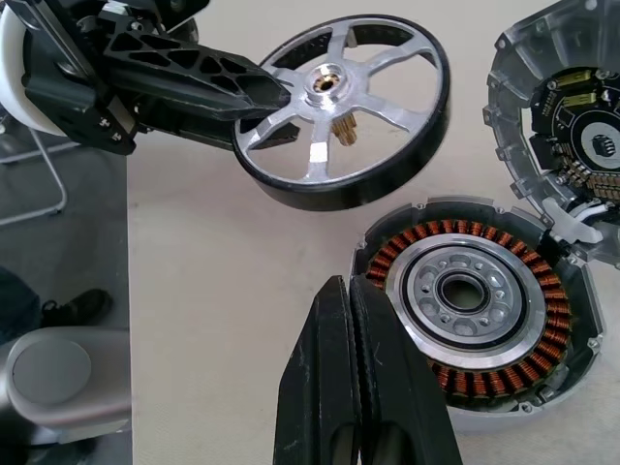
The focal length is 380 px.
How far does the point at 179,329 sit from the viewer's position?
0.18 metres

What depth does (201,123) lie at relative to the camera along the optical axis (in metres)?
0.16

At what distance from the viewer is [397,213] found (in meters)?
0.17

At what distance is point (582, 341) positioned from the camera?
12.9 cm

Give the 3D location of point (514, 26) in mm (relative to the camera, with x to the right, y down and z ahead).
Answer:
(63, -61, 112)

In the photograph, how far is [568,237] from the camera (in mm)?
138

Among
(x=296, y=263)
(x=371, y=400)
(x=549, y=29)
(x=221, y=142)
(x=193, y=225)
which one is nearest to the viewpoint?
(x=371, y=400)

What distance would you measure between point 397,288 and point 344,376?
0.09 metres

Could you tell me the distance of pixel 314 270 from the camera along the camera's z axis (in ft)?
0.61

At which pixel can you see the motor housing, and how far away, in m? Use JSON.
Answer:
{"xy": [475, 309], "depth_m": 0.140}

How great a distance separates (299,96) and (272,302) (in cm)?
9.3

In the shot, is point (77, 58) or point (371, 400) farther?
point (77, 58)

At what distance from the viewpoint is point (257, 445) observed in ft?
0.46

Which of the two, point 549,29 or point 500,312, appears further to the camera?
point 500,312

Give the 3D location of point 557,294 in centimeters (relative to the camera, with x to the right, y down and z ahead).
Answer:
(9.4, 2.3, 14.0)

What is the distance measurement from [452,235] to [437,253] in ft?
0.04

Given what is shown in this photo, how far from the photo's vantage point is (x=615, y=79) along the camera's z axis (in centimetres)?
9.8

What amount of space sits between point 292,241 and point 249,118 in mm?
79
